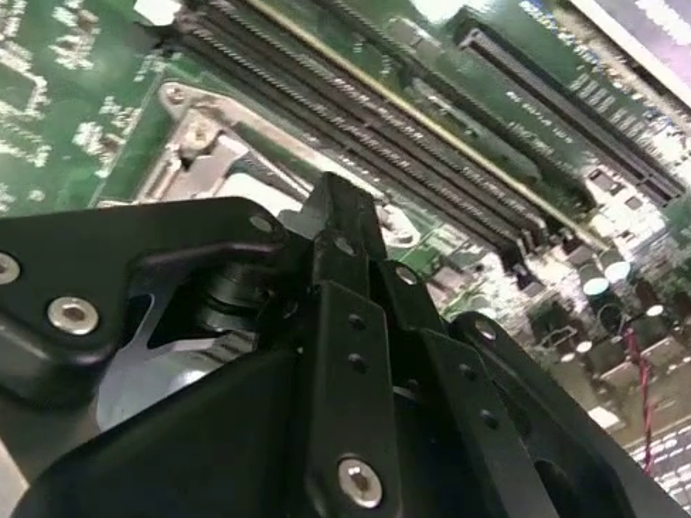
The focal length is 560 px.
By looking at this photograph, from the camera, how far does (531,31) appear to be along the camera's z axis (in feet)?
0.53

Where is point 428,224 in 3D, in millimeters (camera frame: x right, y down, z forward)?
(30, -13, 207)

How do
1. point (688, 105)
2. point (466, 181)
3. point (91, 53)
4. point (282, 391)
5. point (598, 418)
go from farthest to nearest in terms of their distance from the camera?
point (598, 418) → point (466, 181) → point (91, 53) → point (688, 105) → point (282, 391)

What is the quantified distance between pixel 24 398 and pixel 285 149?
0.13 meters

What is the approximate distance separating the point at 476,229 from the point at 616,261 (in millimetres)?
51

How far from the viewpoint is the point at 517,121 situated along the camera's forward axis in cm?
18.0

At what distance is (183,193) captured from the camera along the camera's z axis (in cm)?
19.1

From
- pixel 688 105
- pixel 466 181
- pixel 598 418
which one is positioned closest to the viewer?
pixel 688 105

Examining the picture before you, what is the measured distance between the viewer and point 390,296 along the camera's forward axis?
0.12 metres

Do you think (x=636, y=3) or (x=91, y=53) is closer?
(x=636, y=3)

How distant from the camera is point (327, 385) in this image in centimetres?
7.6

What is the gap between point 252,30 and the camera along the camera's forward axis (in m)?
0.16

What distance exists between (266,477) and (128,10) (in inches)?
5.72

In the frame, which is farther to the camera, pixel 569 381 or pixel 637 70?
pixel 569 381

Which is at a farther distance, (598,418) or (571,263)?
(598,418)

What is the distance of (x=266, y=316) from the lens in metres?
0.11

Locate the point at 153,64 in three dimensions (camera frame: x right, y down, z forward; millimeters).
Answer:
(-60, -61, 168)

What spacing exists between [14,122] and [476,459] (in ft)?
0.60

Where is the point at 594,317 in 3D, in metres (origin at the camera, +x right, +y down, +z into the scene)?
(0.099, 0.023, 0.233)

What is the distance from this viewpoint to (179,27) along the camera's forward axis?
15.3 centimetres

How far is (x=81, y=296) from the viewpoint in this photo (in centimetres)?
7.2

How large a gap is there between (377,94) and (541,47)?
4.9cm

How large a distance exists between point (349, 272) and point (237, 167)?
0.09 m
